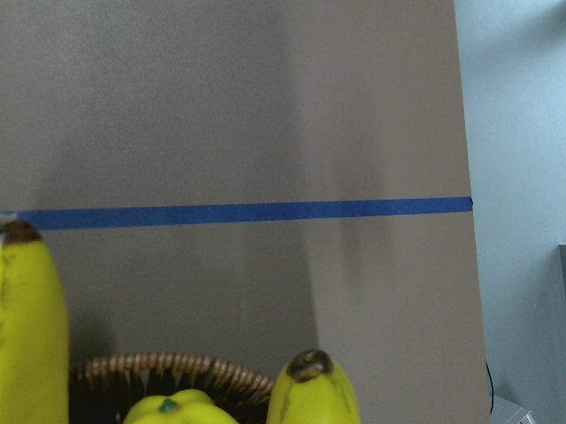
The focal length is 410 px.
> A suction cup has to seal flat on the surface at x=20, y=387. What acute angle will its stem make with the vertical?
42 deg.
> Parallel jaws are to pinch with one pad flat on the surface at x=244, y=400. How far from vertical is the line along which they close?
38 deg.
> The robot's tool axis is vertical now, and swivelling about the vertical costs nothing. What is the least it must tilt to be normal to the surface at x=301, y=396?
37 deg.
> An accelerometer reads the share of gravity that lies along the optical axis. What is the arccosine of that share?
16 deg.
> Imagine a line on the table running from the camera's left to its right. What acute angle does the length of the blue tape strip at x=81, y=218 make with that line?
3 deg.
